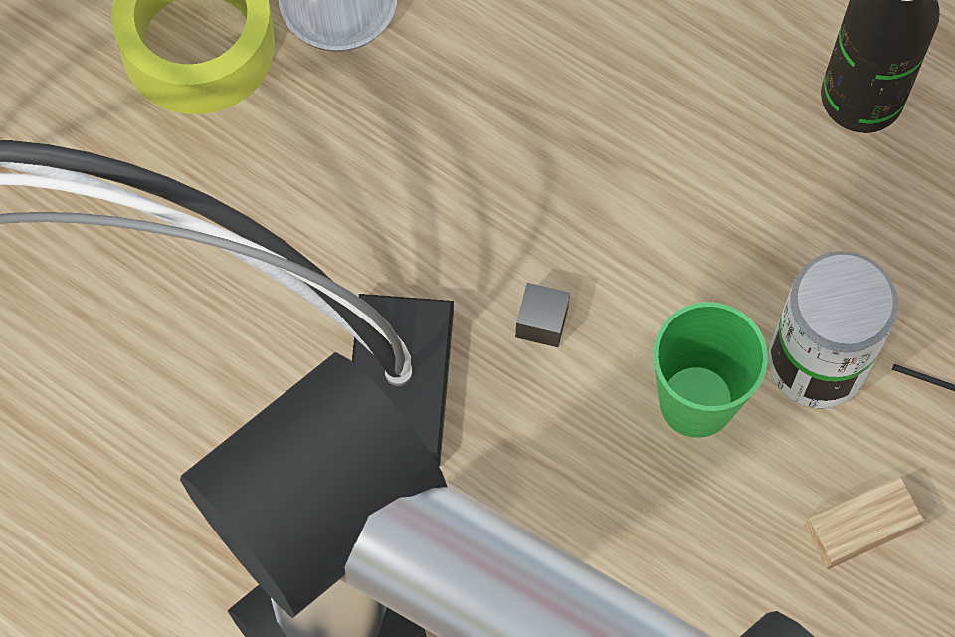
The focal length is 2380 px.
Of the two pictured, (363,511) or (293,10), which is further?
(293,10)

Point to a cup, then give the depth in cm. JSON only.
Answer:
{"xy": [706, 366], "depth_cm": 155.7}

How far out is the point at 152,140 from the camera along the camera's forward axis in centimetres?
161.8

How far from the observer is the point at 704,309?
148.4 centimetres

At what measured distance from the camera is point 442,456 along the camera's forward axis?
5.065ft

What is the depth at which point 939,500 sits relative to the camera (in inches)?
60.44

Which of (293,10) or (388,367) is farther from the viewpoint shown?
(293,10)

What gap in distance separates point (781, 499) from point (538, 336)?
0.189 metres

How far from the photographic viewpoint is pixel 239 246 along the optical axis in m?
1.336

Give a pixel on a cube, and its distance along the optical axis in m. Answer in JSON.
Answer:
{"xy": [542, 315], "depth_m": 1.546}

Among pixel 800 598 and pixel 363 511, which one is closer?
pixel 363 511

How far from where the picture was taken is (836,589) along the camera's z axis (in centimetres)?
151.5

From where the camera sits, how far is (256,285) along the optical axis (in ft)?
5.193

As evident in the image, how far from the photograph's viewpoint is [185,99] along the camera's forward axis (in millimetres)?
1601

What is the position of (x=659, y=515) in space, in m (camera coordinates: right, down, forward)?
(0.117, 0.126, 1.531)

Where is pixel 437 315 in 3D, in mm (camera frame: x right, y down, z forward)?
(-26, -2, 1549)

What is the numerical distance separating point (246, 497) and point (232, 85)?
2.053 feet

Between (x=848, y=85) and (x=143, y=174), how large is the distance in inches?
19.05

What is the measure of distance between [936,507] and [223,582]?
1.510 feet
